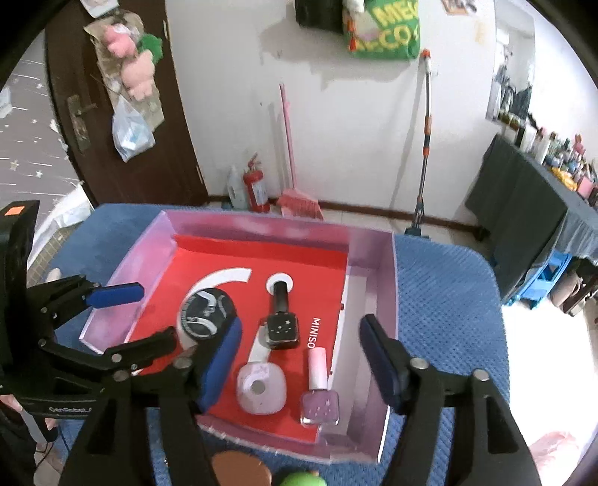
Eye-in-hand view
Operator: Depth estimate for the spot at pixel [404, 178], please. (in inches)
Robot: 46.4in
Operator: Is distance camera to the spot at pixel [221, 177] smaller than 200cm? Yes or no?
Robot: yes
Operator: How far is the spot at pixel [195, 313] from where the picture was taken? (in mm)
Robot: 225mm
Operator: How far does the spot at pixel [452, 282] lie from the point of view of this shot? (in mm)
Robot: 265mm
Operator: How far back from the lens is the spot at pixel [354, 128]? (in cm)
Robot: 103.3cm
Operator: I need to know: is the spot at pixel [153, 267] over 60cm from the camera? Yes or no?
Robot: no
